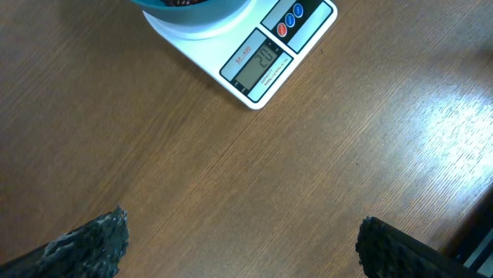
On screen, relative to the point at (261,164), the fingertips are lower.
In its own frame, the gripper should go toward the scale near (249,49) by 0 cm to the right and 4 cm up.
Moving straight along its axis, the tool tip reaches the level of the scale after 23 cm.
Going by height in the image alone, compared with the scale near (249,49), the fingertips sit lower.
